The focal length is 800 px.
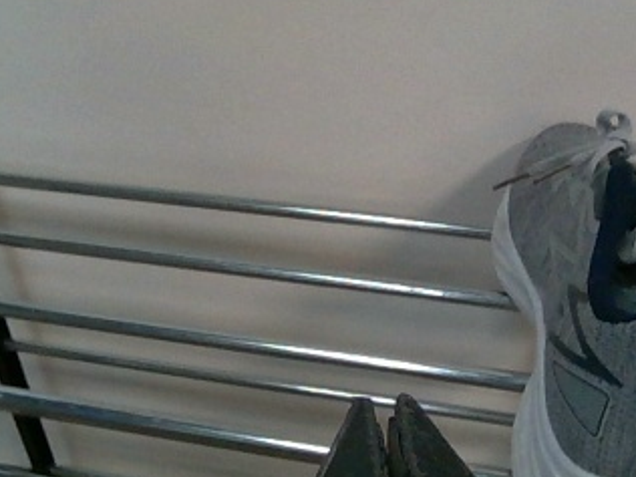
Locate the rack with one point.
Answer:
[81,341]

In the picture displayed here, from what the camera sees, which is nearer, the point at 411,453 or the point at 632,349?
the point at 411,453

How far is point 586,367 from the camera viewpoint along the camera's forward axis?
0.266 m

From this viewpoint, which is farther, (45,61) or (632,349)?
(45,61)

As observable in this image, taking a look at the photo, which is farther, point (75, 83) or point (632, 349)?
point (75, 83)

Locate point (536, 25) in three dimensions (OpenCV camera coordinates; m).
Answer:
(0.117, -0.114, 0.428)

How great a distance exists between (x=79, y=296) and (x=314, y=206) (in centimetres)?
23.4

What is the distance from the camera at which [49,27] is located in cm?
48.3

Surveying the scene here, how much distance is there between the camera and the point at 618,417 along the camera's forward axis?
0.252m

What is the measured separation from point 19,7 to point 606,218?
36.3 centimetres

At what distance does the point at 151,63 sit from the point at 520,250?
248 millimetres

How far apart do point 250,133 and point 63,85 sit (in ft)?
0.403

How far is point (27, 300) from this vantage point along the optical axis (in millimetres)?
632

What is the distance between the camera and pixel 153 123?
0.508 m

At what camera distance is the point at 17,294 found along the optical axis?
0.631 metres

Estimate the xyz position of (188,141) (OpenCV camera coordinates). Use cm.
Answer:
(-8.3, -6.1, 51.1)

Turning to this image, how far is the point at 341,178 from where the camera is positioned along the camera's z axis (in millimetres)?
504

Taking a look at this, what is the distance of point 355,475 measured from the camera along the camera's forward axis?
0.081 metres
